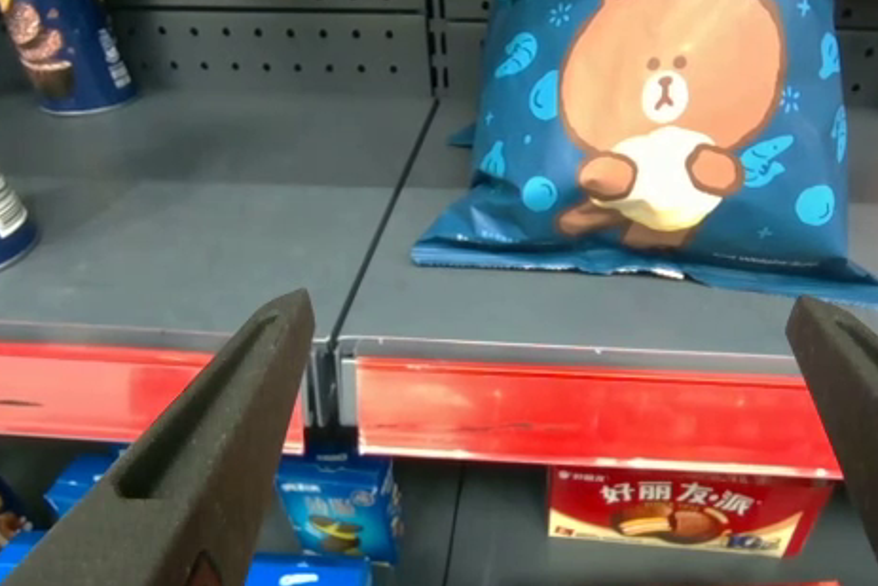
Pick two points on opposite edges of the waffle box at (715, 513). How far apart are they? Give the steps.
Real size ≈ 25.2 cm
Edge pixels: (550, 504), (816, 519)
Size in the image = sqrt((816 - 550)^2 + (519 - 504)^2) = 266 px
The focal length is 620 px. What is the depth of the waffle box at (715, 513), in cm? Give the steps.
Depth = focal length * real size / size in the image = 620 * 25.2 / 266 = 58.7 cm
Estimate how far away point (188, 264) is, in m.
0.298
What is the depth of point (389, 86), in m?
0.473
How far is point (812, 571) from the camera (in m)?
0.605
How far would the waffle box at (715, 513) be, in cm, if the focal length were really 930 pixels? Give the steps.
Depth = focal length * real size / size in the image = 930 * 25.2 / 266 = 88.1 cm
